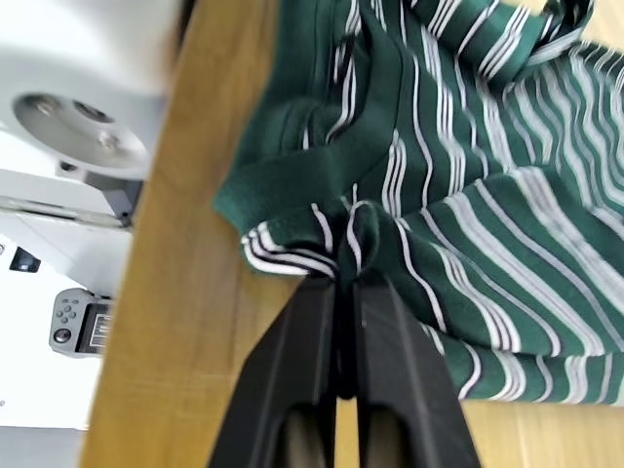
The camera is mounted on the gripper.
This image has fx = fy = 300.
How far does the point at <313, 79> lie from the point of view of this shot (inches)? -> 5.2 inches
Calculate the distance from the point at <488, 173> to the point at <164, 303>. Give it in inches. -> 6.7 inches
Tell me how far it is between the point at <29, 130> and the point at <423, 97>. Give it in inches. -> 8.0 inches
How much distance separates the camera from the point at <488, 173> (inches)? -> 6.5 inches
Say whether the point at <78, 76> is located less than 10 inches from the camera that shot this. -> yep
